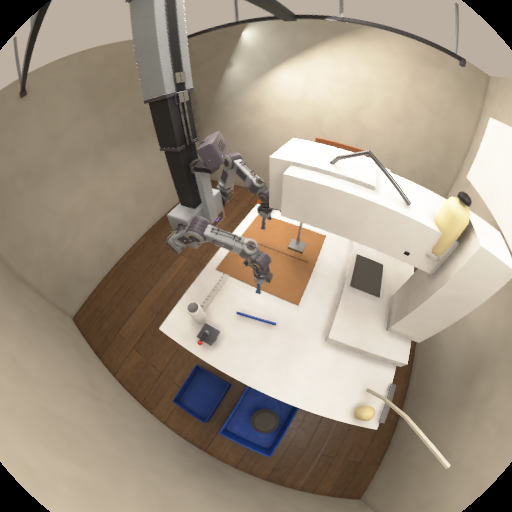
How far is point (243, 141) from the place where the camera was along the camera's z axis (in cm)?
251.7

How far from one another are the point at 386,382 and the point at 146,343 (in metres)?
1.971

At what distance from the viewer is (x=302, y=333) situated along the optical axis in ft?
3.132

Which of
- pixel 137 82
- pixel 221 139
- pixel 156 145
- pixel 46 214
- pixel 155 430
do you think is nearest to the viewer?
pixel 221 139

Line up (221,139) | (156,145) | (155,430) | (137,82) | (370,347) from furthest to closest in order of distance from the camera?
(156,145)
(137,82)
(155,430)
(370,347)
(221,139)

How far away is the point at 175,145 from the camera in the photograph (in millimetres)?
678

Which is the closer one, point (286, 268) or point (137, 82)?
point (286, 268)

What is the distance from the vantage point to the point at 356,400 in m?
0.701

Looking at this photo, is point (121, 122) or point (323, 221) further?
point (121, 122)

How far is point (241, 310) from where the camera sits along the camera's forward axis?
3.446 ft

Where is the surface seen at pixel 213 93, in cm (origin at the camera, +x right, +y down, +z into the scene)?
(-59.2, -226.5, 206.5)

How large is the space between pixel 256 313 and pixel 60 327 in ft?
6.605

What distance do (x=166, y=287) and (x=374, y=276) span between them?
196.4 cm

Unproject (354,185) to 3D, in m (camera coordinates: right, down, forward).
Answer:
(0.349, -0.250, 0.612)

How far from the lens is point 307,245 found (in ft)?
4.319

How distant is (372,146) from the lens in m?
1.743

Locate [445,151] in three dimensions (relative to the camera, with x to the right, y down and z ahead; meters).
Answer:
(2.079, -1.146, 1.230)

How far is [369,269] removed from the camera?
108.7cm

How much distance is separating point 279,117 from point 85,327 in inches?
137.55

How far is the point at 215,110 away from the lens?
7.471 ft

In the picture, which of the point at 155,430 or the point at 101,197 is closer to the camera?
the point at 155,430

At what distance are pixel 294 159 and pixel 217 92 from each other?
94.66 inches

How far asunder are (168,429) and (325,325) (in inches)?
60.63
